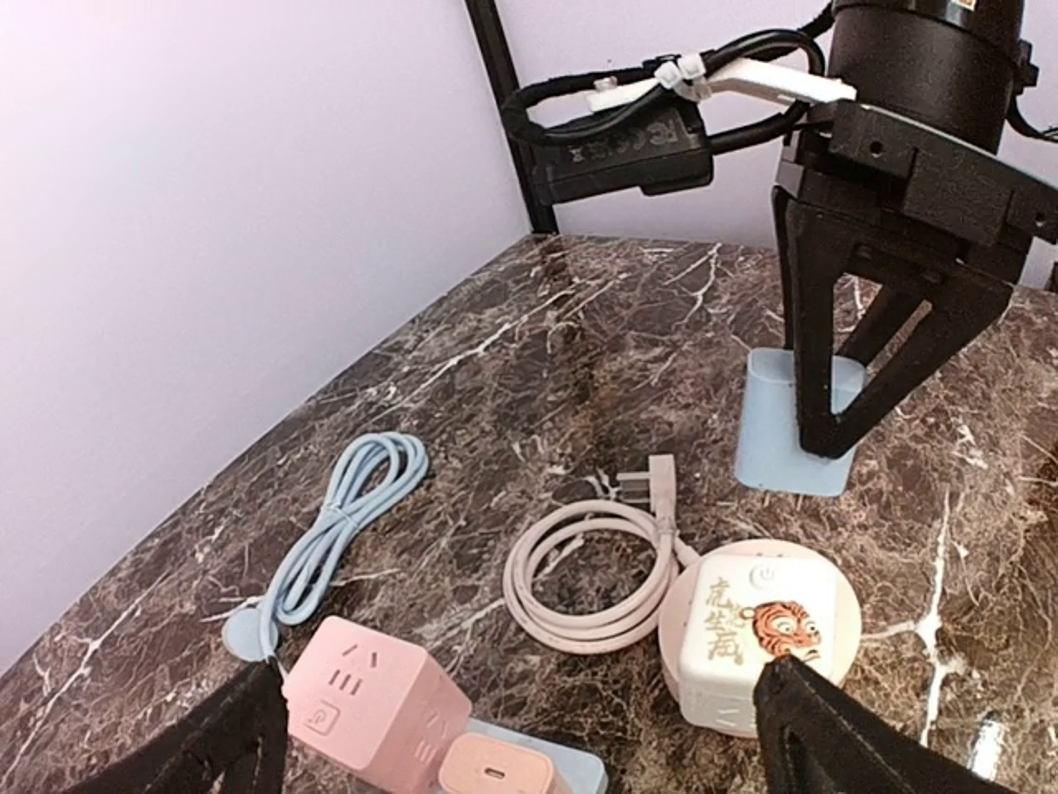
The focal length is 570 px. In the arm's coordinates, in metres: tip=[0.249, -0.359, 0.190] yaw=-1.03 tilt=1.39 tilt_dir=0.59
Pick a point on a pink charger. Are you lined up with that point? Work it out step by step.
Pink charger: pixel (372, 703)
Where the gripper would land, going straight down: below the image
Gap right in the image ≈ -0.086 m
Gap up in the image ≈ 0.048 m
Image right, in the arm's axes = (cos(yaw), sin(yaw)) = (cos(-1.03), sin(-1.03)) = (0.515, -0.857)
Image up, in the arm's axes = (-sin(yaw), cos(yaw)) = (0.857, 0.515)
Move = gap right × image right + gap up × image up = -0.086 × (0.515, -0.857) + 0.048 × (0.857, 0.515) = (-0.003, 0.098) m
Goal = tip + move = (0.249, -0.359) + (-0.003, 0.098) = (0.246, -0.261) m
Length of the move = √((-0.003)² + 0.098²) = 0.098 m
Lined up (within 0.02 m)? 0.098 ≥ 0.02, so no
